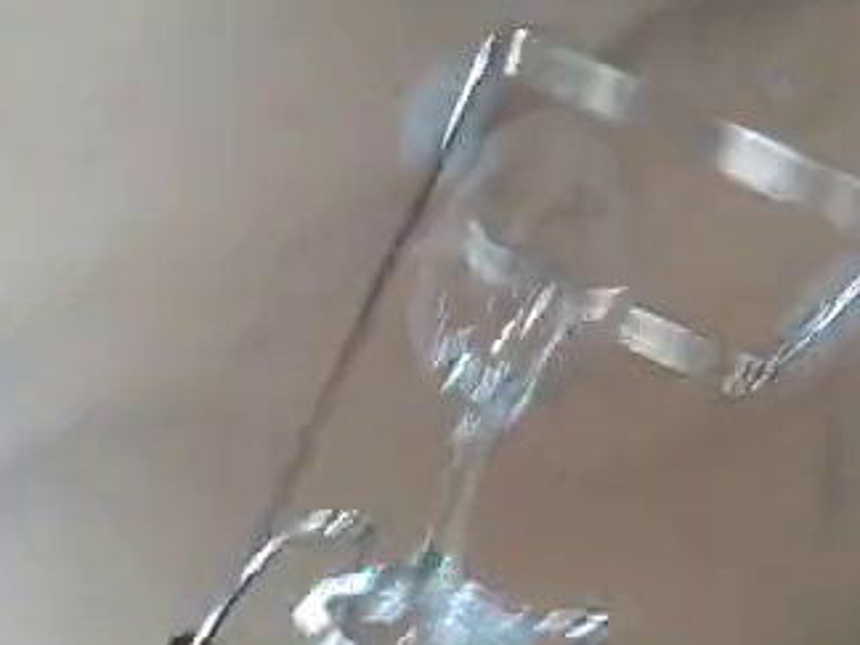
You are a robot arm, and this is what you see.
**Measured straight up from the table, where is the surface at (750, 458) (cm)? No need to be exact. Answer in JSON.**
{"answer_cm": 0}

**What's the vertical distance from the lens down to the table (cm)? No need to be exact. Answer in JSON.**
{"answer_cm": 37}

